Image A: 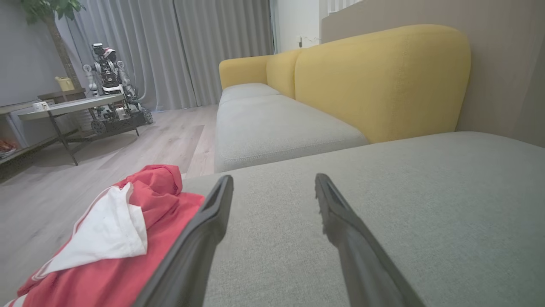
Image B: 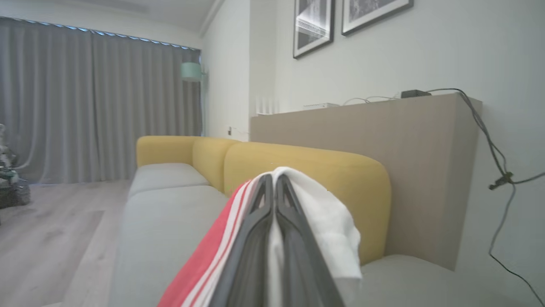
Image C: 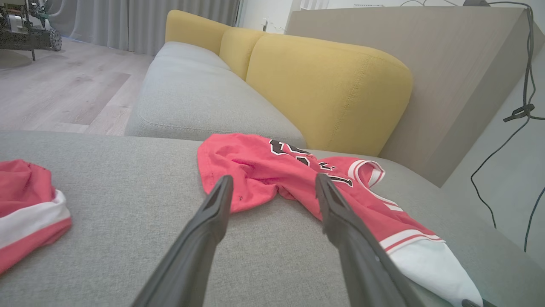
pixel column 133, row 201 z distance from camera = 0.24 metres.
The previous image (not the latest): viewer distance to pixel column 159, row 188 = 1.39 metres.
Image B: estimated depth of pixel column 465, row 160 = 0.71 metres.
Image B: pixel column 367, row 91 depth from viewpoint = 1.17 metres.
